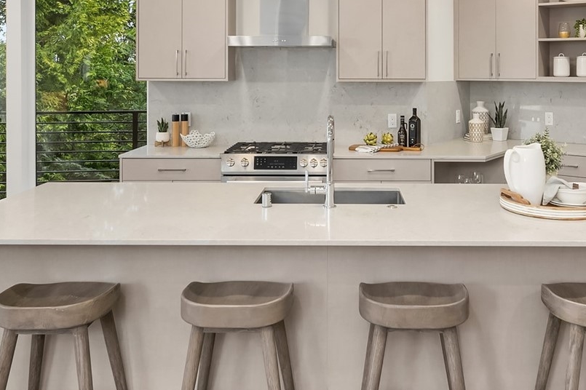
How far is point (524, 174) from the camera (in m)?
2.312
